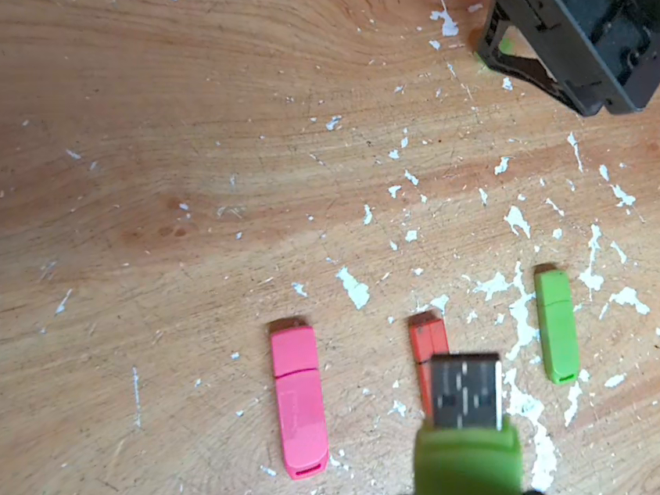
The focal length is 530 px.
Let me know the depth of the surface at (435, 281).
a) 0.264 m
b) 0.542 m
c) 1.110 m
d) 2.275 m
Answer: a
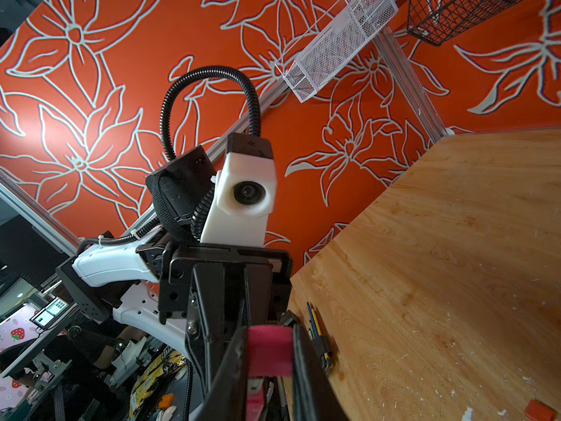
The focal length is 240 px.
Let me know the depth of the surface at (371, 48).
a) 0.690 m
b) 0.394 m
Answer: a
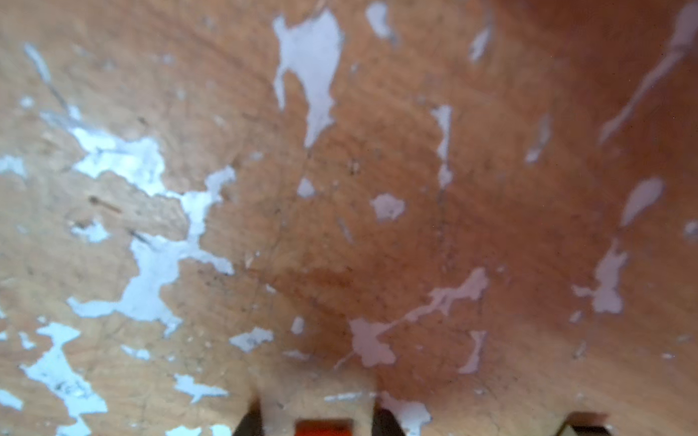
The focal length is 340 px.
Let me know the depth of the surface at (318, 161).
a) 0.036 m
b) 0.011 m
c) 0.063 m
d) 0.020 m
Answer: c
